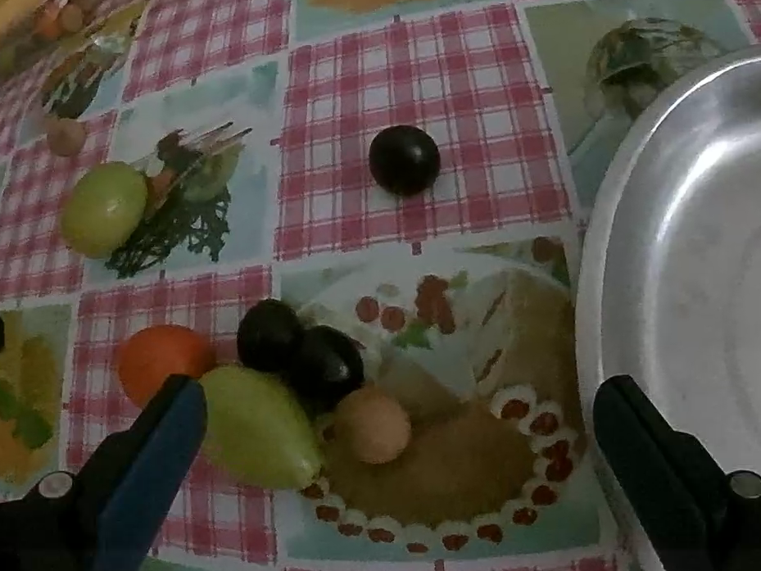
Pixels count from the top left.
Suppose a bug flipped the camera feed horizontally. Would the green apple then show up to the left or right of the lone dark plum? right
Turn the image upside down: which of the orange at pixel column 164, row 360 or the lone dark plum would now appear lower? the lone dark plum
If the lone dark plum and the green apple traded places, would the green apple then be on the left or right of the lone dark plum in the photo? right
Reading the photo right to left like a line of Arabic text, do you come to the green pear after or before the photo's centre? after
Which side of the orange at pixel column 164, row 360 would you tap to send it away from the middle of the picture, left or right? right
